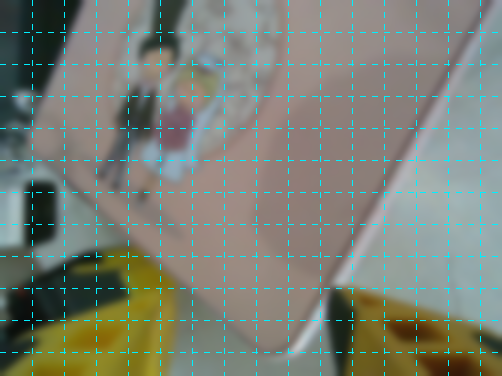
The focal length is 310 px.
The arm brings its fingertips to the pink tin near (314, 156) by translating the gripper 26 millimeters right, 27 millimeters up and 55 millimeters forward.
